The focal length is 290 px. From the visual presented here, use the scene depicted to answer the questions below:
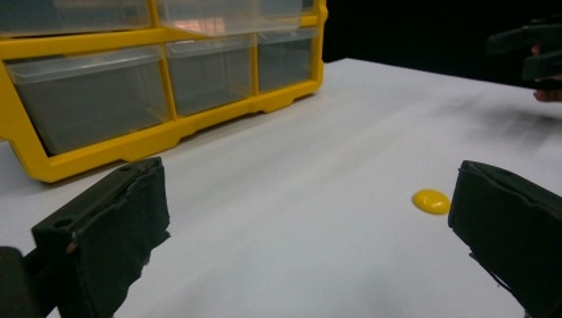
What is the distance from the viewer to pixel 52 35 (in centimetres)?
22.3

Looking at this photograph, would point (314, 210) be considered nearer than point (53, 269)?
No

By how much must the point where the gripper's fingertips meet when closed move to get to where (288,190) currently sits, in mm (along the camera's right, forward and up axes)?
(-3, 142, -20)

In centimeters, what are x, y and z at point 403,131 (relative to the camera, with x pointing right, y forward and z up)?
(15.4, 36.1, 3.5)

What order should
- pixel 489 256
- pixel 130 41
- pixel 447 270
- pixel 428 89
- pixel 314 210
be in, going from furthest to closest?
1. pixel 428 89
2. pixel 130 41
3. pixel 314 210
4. pixel 447 270
5. pixel 489 256

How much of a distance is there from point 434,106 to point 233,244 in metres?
0.382

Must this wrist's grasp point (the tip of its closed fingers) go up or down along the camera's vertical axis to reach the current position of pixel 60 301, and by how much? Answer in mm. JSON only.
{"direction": "down", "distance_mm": 22}

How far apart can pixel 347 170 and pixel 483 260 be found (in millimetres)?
206

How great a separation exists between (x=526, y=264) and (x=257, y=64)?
354 mm

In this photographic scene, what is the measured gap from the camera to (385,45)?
2.519ft

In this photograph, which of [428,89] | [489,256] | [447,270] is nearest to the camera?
[489,256]

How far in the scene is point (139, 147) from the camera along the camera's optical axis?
29.4 centimetres

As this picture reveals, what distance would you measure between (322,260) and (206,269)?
75 mm

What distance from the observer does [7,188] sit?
0.253 metres

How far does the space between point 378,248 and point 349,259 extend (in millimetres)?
24

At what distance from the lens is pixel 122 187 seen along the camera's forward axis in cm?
7.3

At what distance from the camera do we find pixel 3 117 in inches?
8.38

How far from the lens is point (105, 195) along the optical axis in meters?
0.068

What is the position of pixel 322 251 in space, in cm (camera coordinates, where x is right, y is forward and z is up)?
(2.8, 19.5, -6.2)

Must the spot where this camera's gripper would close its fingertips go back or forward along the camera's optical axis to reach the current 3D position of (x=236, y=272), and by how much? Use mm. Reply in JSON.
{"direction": "forward", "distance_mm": 67}

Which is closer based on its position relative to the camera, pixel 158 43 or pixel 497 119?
pixel 158 43

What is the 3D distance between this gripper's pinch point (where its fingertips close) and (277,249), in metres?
0.100

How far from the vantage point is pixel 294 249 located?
0.646 feet

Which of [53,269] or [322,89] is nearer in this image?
[53,269]

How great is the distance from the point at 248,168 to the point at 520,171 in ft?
0.874

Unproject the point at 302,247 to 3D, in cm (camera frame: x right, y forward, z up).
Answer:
(1.5, 19.8, -6.1)

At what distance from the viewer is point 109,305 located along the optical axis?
0.064 metres
